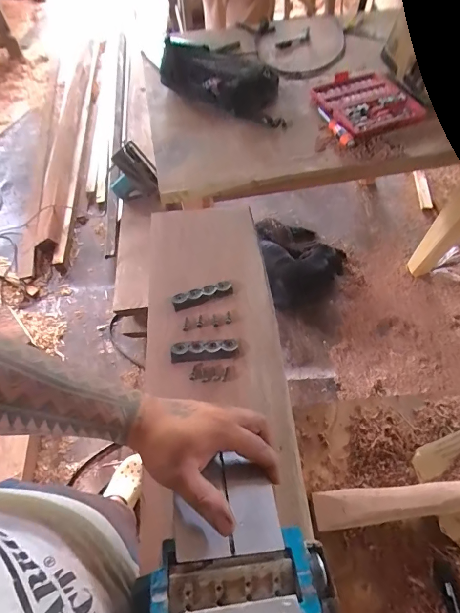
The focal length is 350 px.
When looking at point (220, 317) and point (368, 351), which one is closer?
point (220, 317)

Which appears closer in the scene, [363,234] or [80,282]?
[80,282]

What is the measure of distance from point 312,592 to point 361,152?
1009 mm

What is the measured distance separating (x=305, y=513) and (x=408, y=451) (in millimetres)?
226

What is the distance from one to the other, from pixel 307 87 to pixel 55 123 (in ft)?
5.693

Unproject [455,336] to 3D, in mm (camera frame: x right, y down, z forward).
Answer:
(1032, 135, 1600)

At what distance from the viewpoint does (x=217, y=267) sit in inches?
28.28

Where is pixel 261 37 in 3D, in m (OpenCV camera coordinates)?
(0.124, -1.059, 1.375)

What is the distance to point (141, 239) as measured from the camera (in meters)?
1.505

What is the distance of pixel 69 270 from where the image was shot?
1.766m

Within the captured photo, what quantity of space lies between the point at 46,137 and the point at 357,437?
227.4 centimetres

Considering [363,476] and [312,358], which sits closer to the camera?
[363,476]

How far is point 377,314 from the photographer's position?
5.356 ft

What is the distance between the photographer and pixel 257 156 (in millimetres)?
970

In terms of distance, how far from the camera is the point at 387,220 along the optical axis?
2031 millimetres

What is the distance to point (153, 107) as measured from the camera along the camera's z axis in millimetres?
1102

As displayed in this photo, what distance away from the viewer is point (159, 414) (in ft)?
1.171

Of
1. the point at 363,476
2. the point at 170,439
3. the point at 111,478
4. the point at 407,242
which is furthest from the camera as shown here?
the point at 407,242

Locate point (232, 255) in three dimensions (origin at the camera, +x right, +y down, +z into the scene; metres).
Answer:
(0.004, -0.103, 0.708)

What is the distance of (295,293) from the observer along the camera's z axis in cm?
162.4

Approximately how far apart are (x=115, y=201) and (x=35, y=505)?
5.362ft

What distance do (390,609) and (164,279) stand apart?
0.654m

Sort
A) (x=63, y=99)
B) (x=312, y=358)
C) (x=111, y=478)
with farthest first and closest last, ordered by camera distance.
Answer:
(x=63, y=99)
(x=312, y=358)
(x=111, y=478)
